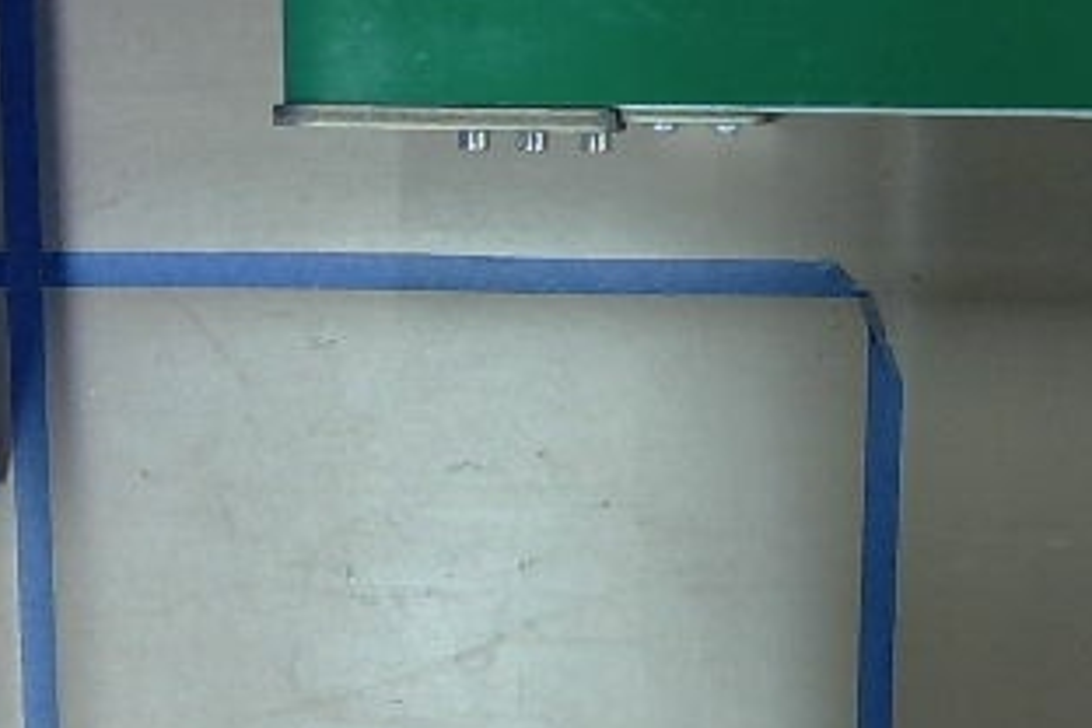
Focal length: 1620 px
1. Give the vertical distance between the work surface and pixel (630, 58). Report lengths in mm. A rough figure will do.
70 mm
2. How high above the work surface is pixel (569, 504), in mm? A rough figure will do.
0 mm
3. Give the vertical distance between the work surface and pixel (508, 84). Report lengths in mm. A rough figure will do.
70 mm
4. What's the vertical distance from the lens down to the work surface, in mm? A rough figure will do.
449 mm
